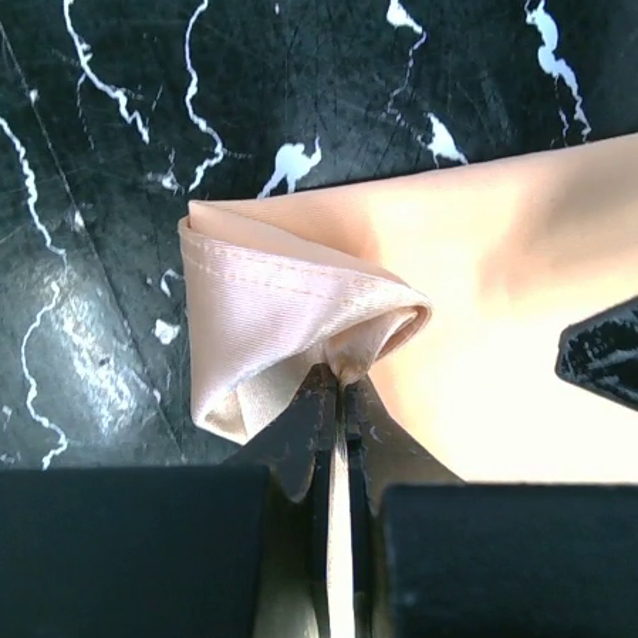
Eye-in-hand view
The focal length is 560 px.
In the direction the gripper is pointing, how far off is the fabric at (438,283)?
Around 0.023m forward.
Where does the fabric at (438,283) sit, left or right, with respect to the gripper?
My answer: right.
